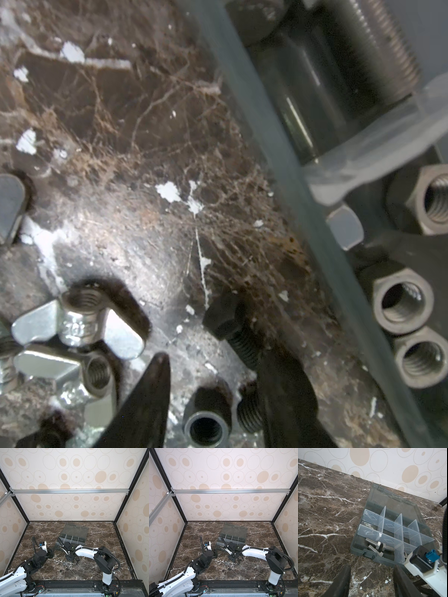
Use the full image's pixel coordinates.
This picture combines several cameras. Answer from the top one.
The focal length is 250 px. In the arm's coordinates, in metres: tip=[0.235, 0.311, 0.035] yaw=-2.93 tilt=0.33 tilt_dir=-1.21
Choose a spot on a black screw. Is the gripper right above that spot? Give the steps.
Black screw: at (234, 333)
Spot straight below the gripper: (214, 328)
Offset right in the picture ≈ 0.009 m
Offset up in the picture ≈ 0.005 m
Picture right, in the arm's axes = (cos(yaw), sin(yaw)) = (cos(-2.93), sin(-2.93)) = (-0.978, -0.210)
Picture up, in the arm's axes = (-sin(yaw), cos(yaw)) = (0.210, -0.978)
Move = offset right × picture right + offset up × picture up = 0.009 × (-0.978, -0.210) + 0.005 × (0.210, -0.978) = (-0.008, -0.007) m
New position = tip + move = (0.235, 0.311) + (-0.008, -0.007) = (0.227, 0.304) m
Length of the move = √((-0.008)² + (-0.007)²) = 0.011 m
Lined up (within 0.02 m)? 0.011 < 0.02, so yes
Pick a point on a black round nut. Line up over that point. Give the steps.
Black round nut: at (206, 423)
Spot straight below the gripper: (214, 328)
Offset right in the picture ≈ -0.004 m
Offset up in the picture ≈ -0.042 m
Picture right, in the arm's axes = (cos(yaw), sin(yaw)) = (cos(-2.93), sin(-2.93)) = (-0.978, -0.210)
Picture up, in the arm's axes = (-sin(yaw), cos(yaw)) = (0.210, -0.978)
Move = offset right × picture right + offset up × picture up = -0.004 × (-0.978, -0.210) + (-0.042) × (0.210, -0.978) = (-0.005, 0.042) m
New position = tip + move = (0.235, 0.311) + (-0.005, 0.042) = (0.230, 0.353) m
Length of the move = √((-0.005)² + 0.042²) = 0.042 m
Lined up before the move (within 0.02 m)? 0.042 ≥ 0.02, so no
